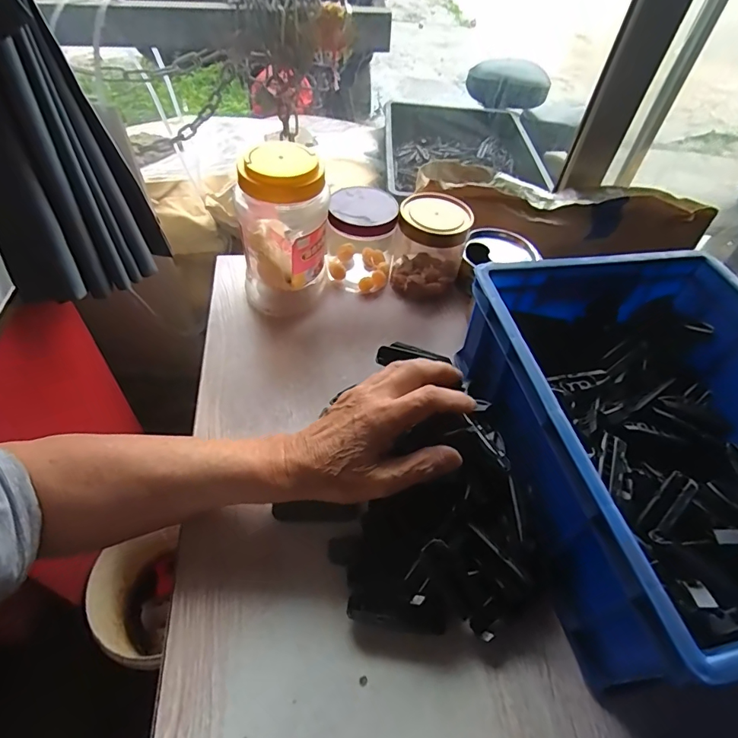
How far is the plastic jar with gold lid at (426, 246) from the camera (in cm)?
56.7
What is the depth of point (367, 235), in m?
0.534
